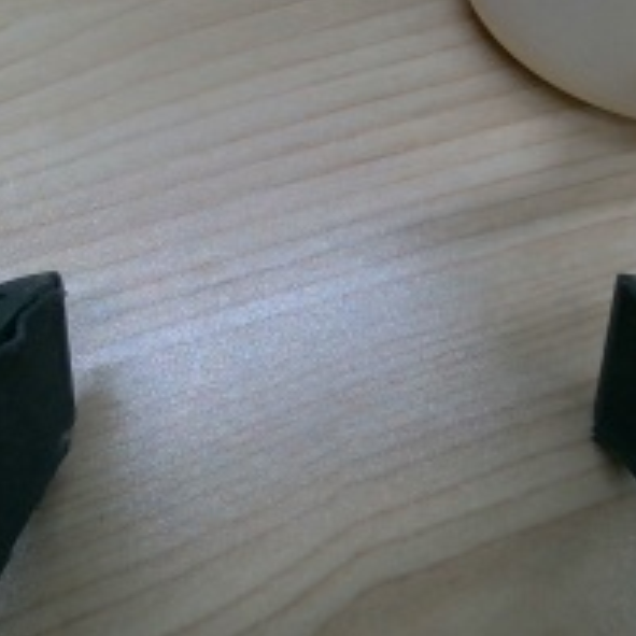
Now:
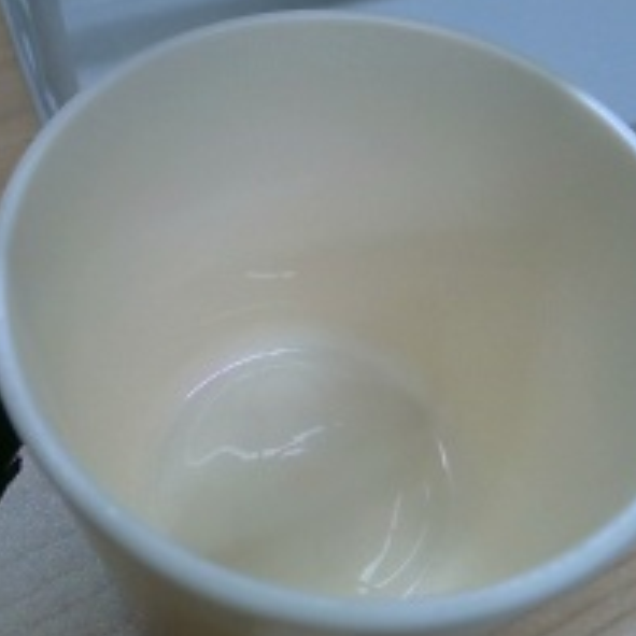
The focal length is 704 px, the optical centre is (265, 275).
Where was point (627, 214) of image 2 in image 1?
out of view
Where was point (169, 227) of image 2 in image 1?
out of view
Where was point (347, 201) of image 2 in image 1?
out of view
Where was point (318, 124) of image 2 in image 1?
out of view
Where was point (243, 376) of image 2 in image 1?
out of view
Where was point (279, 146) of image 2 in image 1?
out of view
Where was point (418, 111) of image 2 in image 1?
out of view
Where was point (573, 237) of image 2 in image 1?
out of view
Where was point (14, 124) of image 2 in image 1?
out of view
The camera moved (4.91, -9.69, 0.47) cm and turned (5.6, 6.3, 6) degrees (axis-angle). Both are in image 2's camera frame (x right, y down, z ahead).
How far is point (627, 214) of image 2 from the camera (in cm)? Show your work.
Match in image 1: out of view, so can't triangulate
Depth ≈ 8.7 cm
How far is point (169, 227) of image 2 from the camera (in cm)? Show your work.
Match in image 1: out of view, so can't triangulate
Depth ≈ 10.3 cm
